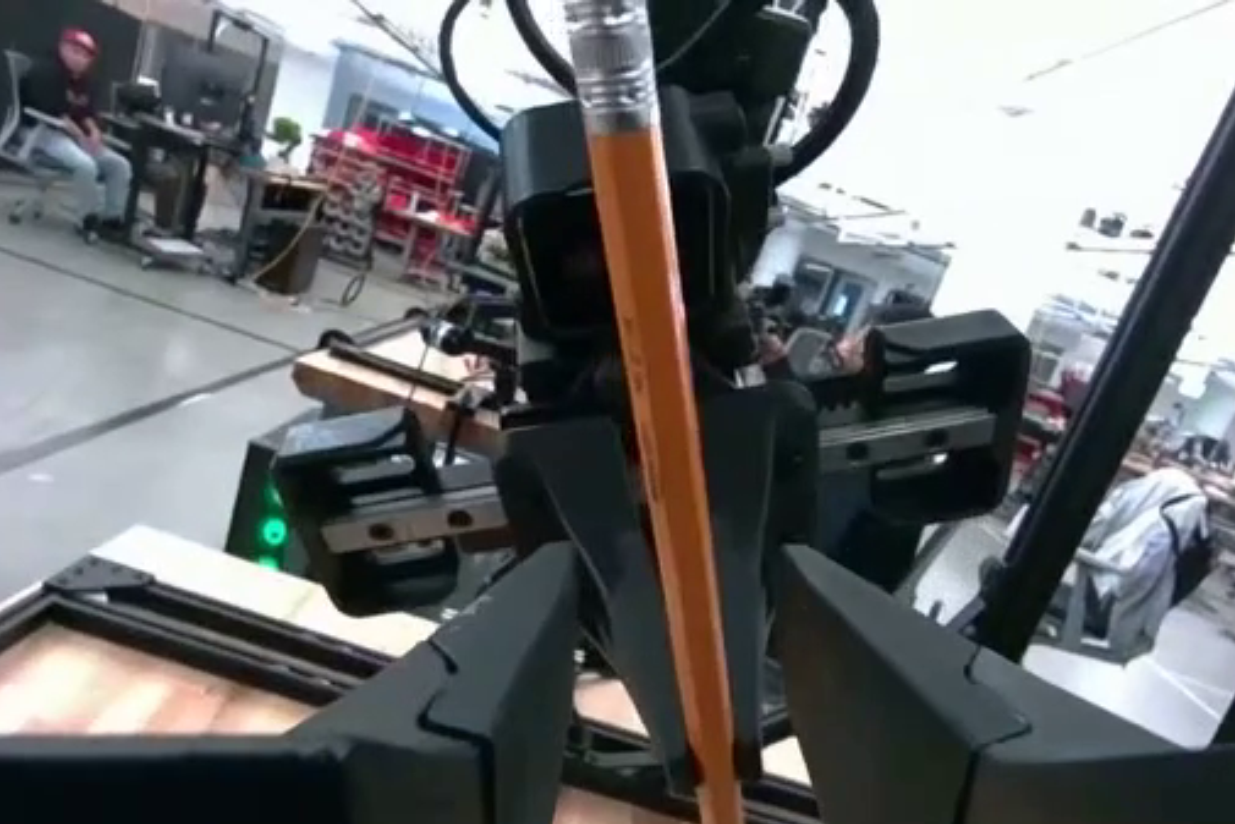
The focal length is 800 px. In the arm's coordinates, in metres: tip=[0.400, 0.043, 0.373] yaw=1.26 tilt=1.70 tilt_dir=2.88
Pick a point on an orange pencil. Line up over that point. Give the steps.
Orange pencil: pixel (678, 539)
Where the gripper would land: (689, 585)
Offset right in the picture ≈ -0.005 m
Offset up in the picture ≈ -0.007 m, ignoring height (the point only appears above the landing spot because of the viewpoint)
Picture right, in the arm's axes = (cos(yaw), sin(yaw)) = (cos(1.26), sin(1.26)) = (0.306, 0.952)
Picture up, in the arm's axes = (-sin(yaw), cos(yaw)) = (-0.952, 0.306)
Move = offset right * picture right + offset up * picture up = -0.005 * (0.306, 0.952) + (-0.007) * (-0.952, 0.306) = (0.005, -0.007) m
New position = tip + move = (0.400, 0.043) + (0.005, -0.007) = (0.405, 0.036) m
Distance to move = sqrt(0.005^2 + (-0.007)^2) = 0.009 m
Lined up before the move (within 0.02 m)? 0.009 < 0.02, so yes
